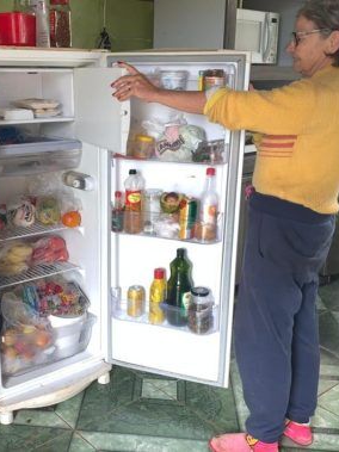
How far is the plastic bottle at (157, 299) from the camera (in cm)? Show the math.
Edge pixels: (160, 267), (155, 324)
Physical size ~ 22.5 cm
Size in pixels = sqrt((160 - 155)**2 + (324 - 267)**2) = 57 px
Focal length ~ 540 px
Depth = focal length * physical size / size in pixels = 540 * 22.5 / 57 = 213.2 cm
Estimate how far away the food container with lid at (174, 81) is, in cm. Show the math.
Edge pixels: (160, 80), (187, 80)
Physical size ~ 9.6 cm
Size in pixels = 187 - 160 = 27 px
Depth = focal length * physical size / size in pixels = 540 * 9.6 / 27 = 192.0 cm
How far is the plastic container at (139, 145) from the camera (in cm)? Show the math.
Edge pixels: (128, 146), (154, 146)
Physical size ~ 9.7 cm
Size in pixels = 154 - 128 = 26 px
Depth = focal length * physical size / size in pixels = 540 * 9.7 / 26 = 201.5 cm
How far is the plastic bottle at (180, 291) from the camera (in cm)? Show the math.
Edge pixels: (184, 247), (174, 325)
Physical size ~ 30.3 cm
Size in pixels = sqrt((184 - 174)**2 + (325 - 247)**2) = 79 px
Depth = focal length * physical size / size in pixels = 540 * 30.3 / 79 = 207.1 cm
